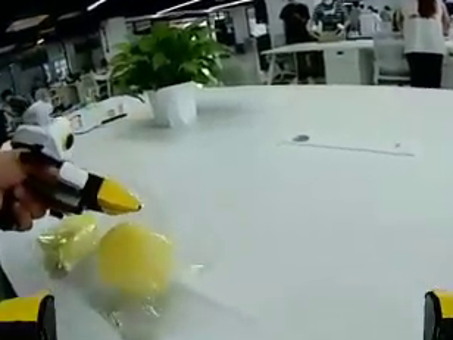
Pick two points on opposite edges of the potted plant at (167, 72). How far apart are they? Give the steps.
Physical size ~ 26.0 cm
Edges: (147, 96), (204, 30)
Apparent size = sqrt((204 - 147)**2 + (96 - 30)**2) = 87 px
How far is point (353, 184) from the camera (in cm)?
45.7
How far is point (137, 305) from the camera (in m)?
0.297
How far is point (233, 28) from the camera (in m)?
5.860
